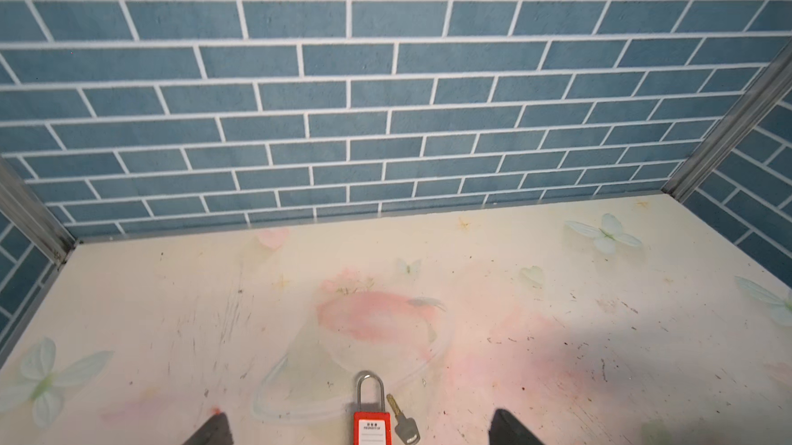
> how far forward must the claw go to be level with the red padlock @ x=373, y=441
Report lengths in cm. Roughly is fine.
About 13cm
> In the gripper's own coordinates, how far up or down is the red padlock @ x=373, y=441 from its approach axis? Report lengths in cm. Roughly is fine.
21cm down
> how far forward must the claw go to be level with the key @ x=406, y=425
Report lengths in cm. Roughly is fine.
About 15cm
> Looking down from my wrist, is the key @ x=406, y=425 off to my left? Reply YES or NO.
NO
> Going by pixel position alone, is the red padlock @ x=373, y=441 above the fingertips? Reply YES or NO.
NO
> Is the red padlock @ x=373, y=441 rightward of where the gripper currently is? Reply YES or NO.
YES
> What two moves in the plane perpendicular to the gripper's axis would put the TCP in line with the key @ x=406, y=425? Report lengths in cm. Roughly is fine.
6cm right, 22cm down
